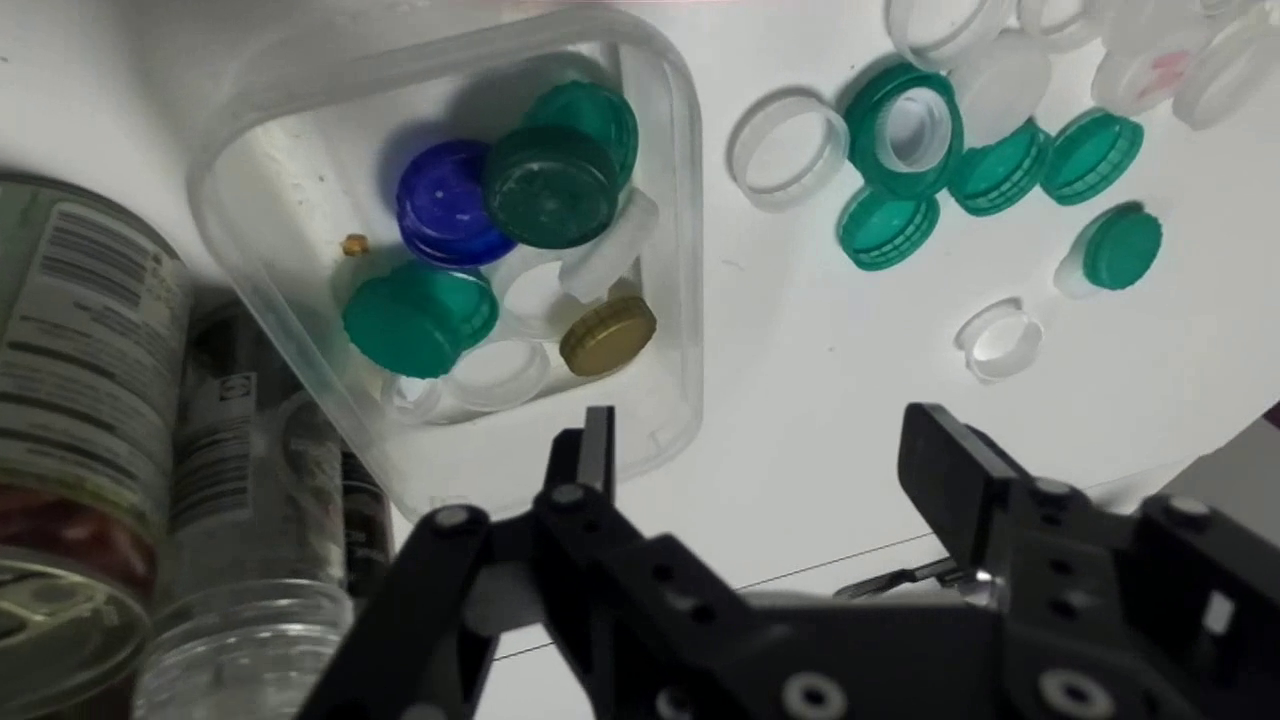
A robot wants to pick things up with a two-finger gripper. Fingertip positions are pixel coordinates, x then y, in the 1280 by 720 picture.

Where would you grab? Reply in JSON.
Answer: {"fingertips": [[824, 188], [965, 44]]}

